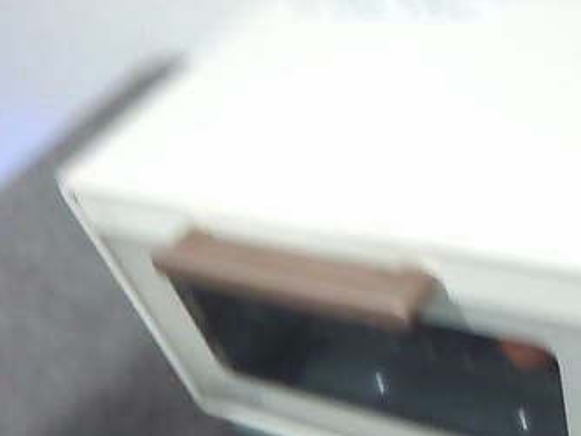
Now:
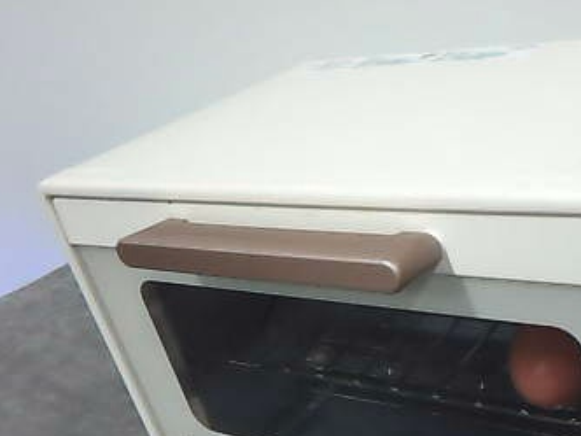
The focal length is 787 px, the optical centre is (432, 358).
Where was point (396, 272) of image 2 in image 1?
[404, 317]
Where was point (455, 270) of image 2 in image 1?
[452, 300]
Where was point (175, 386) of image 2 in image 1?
[202, 344]
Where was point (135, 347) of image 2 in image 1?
[162, 311]
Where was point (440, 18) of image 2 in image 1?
out of view
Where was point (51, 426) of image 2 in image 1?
[76, 346]
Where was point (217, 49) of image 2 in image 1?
out of view
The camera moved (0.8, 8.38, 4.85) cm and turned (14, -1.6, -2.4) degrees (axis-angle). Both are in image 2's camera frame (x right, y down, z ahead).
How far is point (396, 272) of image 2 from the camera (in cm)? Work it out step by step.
Same point in image 1: (404, 317)
Lens distortion: small
Without the rotation = (404, 317) rotated by (-14, 1.6, 2.4) degrees = (423, 510)
Disparity in y = 510 - 272 = 238 px
Pixels from centre = 510 - 358 = 152 px
Depth = (focal length * move down - pixels from centre * move ahead) / disparity = (787 * 8.38 - 152 * 4.85) / 238 = (6595.06 - 737.2) / 238 = 5857.86 / 238 = 24.6 cm
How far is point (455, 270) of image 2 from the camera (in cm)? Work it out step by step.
Same point in image 1: (452, 300)
Lens distortion: small
Without the rotation = (452, 300) rotated by (-14, 1.6, 2.4) degrees = (473, 495)
Disparity in y = 495 - 270 = 225 px
Pixels from centre = 495 - 358 = 137 px
Depth = (focal length * move down - pixels from centre * move ahead) / disparity = (787 * 8.38 - 137 * 4.85) / 225 = (6595.06 - 664.45) / 225 = 5930.61 / 225 = 26.4 cm
